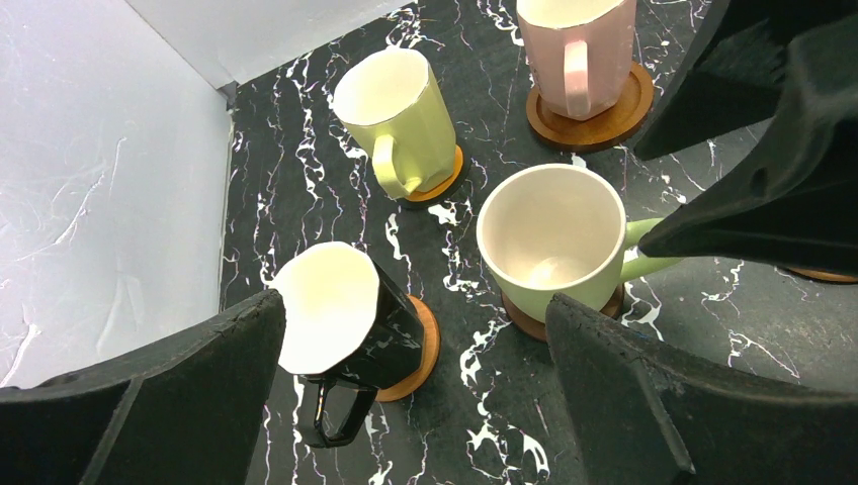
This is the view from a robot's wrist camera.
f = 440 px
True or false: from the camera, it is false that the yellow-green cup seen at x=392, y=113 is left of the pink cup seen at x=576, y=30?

false

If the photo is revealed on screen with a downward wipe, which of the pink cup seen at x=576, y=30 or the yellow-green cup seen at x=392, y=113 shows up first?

the pink cup

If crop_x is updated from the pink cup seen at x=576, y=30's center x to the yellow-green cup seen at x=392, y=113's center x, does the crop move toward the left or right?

left

